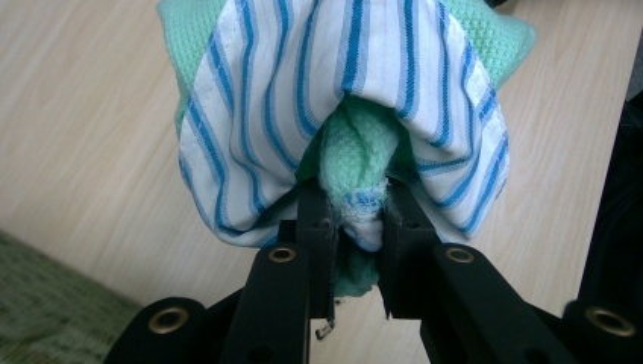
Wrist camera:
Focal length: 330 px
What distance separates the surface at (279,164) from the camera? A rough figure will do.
around 9 centimetres
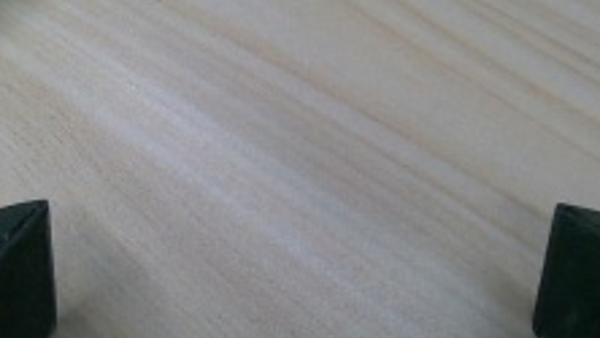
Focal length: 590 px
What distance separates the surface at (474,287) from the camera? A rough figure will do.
around 11 centimetres
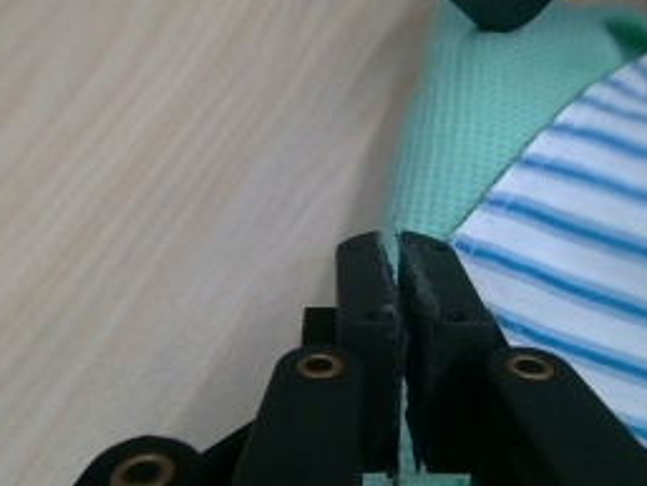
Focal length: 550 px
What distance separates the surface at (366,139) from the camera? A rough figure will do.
around 18 centimetres
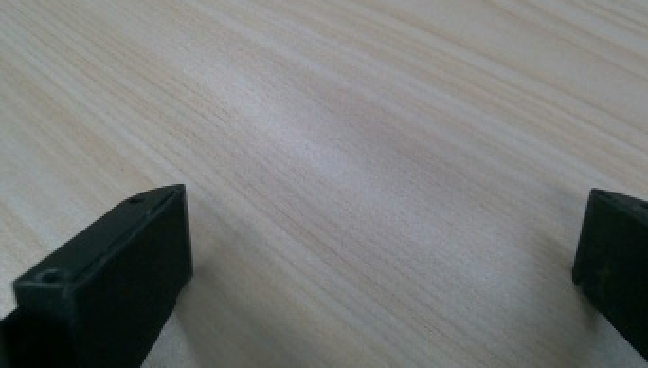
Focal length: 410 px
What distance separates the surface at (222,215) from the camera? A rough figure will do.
around 11 centimetres
